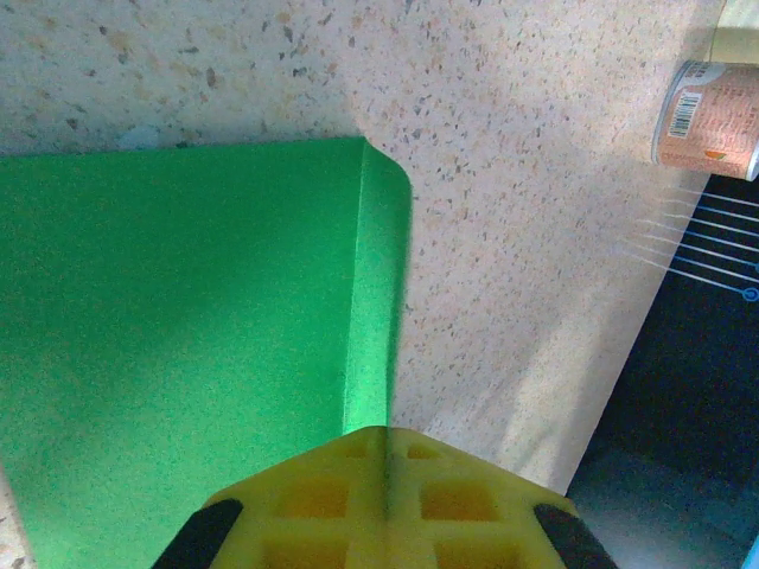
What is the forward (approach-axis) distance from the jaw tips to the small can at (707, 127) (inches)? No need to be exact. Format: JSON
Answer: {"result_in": 10}
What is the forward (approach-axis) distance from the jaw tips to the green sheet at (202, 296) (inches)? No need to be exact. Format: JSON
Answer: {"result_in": 1}
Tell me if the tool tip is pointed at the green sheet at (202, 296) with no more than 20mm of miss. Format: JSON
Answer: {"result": false}
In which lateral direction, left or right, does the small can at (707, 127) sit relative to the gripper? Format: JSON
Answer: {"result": "right"}
